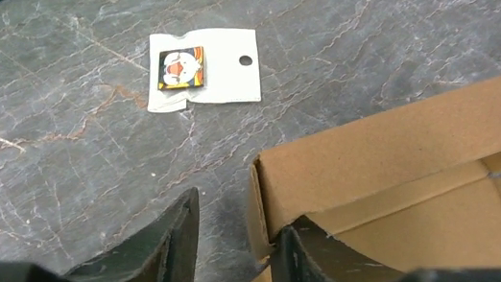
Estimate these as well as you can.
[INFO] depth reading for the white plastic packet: 215 millimeters
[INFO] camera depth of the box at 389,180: 110 millimeters
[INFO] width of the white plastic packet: 63 millimeters
